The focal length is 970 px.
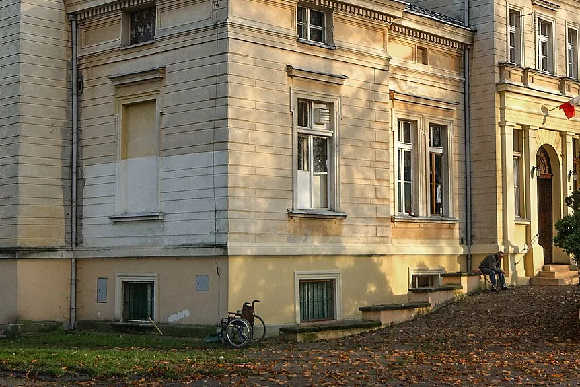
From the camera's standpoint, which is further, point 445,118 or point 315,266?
point 445,118

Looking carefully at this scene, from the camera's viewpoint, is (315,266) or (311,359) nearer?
(311,359)

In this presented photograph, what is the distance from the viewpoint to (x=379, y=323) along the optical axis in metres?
21.3

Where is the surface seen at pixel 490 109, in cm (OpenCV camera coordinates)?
(544, -228, 2601)

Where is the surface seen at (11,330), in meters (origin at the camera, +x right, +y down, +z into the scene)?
(-6.04, 2.95, 21.76)

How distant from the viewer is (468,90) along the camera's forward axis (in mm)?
26334

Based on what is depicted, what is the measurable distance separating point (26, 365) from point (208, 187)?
5.48 metres

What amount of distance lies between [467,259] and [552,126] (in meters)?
4.90

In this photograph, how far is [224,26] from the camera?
65.3ft

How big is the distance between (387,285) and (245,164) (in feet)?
17.7

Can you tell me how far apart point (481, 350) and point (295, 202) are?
6.00 metres

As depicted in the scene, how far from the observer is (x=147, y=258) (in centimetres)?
2120

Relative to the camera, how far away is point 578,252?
1770 cm

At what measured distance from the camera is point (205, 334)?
19975 millimetres

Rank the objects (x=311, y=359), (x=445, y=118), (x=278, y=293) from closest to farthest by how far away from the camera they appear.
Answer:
(x=311, y=359) < (x=278, y=293) < (x=445, y=118)

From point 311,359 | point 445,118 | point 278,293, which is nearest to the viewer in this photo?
point 311,359

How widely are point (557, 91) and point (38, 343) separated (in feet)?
53.2

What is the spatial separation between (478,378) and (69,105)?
13025mm

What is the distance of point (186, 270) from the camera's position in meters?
20.4

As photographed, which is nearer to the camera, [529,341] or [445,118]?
[529,341]

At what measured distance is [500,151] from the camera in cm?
2587

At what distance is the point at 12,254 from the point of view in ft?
72.2

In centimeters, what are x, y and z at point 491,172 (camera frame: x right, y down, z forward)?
(544, -56, 2599)
